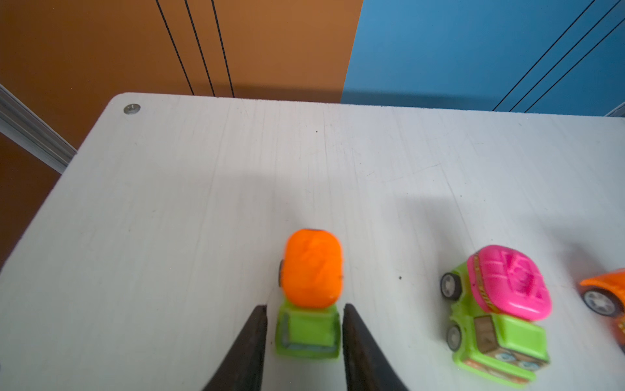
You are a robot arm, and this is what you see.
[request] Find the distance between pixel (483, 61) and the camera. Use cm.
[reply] 36.7
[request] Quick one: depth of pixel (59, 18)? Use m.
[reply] 0.304
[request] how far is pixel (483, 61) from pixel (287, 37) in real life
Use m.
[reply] 0.330
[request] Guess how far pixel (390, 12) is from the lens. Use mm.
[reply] 308
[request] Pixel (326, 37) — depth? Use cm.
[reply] 33.2
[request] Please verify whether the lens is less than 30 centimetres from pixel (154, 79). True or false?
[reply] False.
